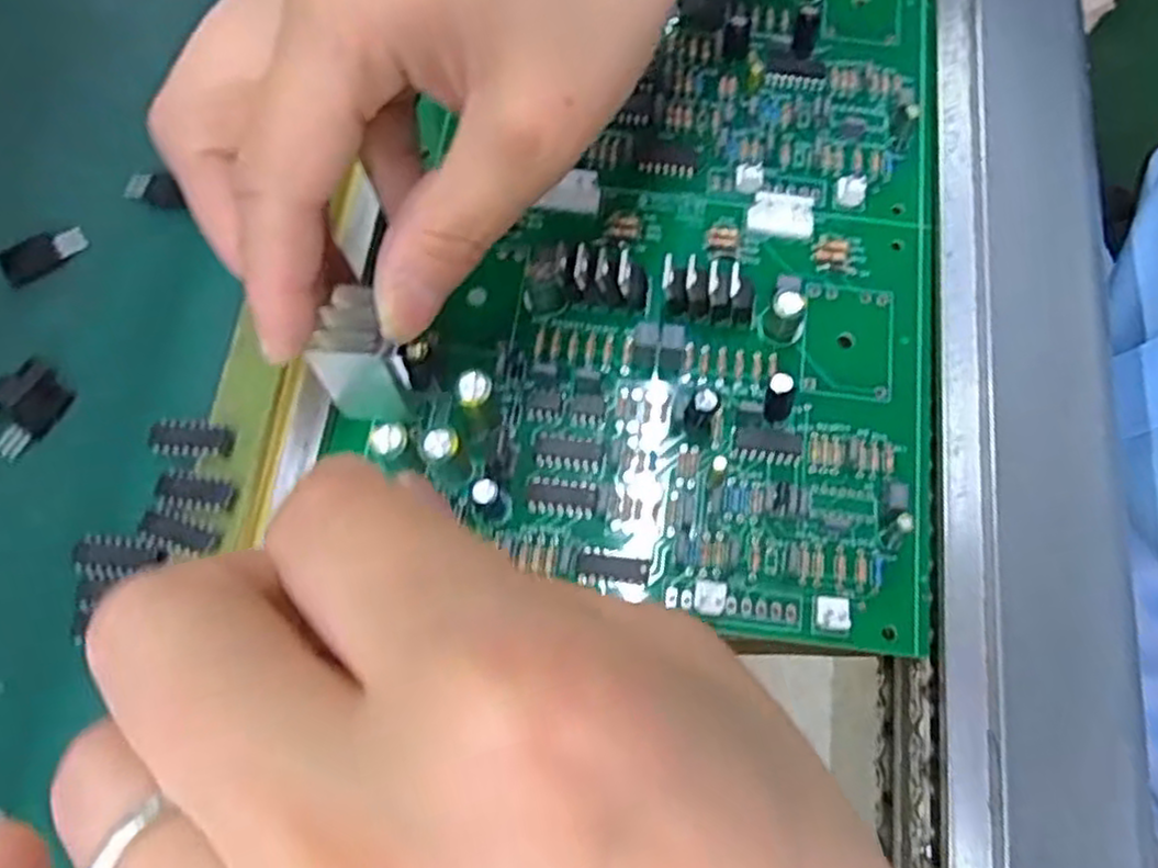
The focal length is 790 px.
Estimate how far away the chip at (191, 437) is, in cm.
19.6
